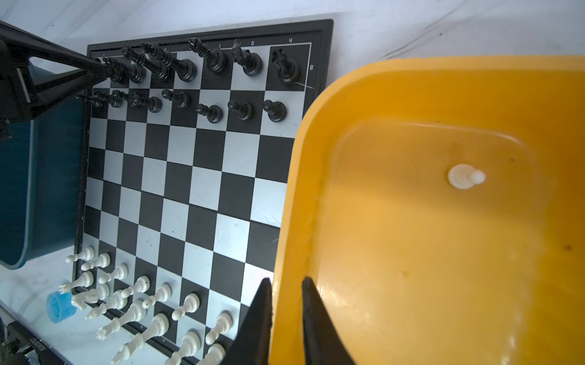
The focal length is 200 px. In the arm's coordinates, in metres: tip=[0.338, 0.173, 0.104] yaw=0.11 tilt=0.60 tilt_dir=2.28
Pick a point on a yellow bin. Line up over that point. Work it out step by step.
Yellow bin: pixel (448, 272)
Spot straight below the gripper: (317, 238)
Gap right in the picture ≈ 0.092 m
Gap up in the picture ≈ -0.015 m
Picture right, in the arm's axes = (cos(yaw), sin(yaw)) = (cos(0.11), sin(0.11)) = (0.994, 0.110)
Picture up, in the arm's axes = (-sin(yaw), cos(yaw)) = (-0.110, 0.994)
Move = gap right × picture right + gap up × picture up = 0.092 × (0.994, 0.110) + (-0.015) × (-0.110, 0.994) = (0.093, -0.005) m
Target = tip + move = (0.338, 0.173) + (0.093, -0.005) = (0.431, 0.168) m
Distance to move = √(0.093² + (-0.005)²) = 0.093 m
Lined up to begin with (within 0.02 m)? 0.093 ≥ 0.02, so no
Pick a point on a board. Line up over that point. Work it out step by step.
Board: pixel (183, 189)
Spot straight below the gripper: (317, 238)
Gap right in the picture ≈ -0.135 m
Gap up in the picture ≈ 0.036 m
Picture right, in the arm's axes = (cos(yaw), sin(yaw)) = (cos(0.11), sin(0.11)) = (0.994, 0.110)
Picture up, in the arm's axes = (-sin(yaw), cos(yaw)) = (-0.110, 0.994)
Move = gap right × picture right + gap up × picture up = -0.135 × (0.994, 0.110) + 0.036 × (-0.110, 0.994) = (-0.138, 0.021) m
Target = tip + move = (0.338, 0.173) + (-0.138, 0.021) = (0.200, 0.194) m
Distance to move = √((-0.138)² + 0.021²) = 0.140 m
Lined up to begin with (within 0.02 m)? 0.140 ≥ 0.02, so no
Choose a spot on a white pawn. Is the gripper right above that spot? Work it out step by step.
White pawn: pixel (192, 302)
Spot straight below the gripper: (317, 238)
Gap right in the picture ≈ -0.120 m
Gap up in the picture ≈ -0.066 m
Picture right, in the arm's axes = (cos(yaw), sin(yaw)) = (cos(0.11), sin(0.11)) = (0.994, 0.110)
Picture up, in the arm's axes = (-sin(yaw), cos(yaw)) = (-0.110, 0.994)
Move = gap right × picture right + gap up × picture up = -0.120 × (0.994, 0.110) + (-0.066) × (-0.110, 0.994) = (-0.112, -0.079) m
Target = tip + move = (0.338, 0.173) + (-0.112, -0.079) = (0.226, 0.094) m
Distance to move = √((-0.112)² + (-0.079)²) = 0.137 m
Lined up (within 0.02 m)? 0.137 ≥ 0.02, so no
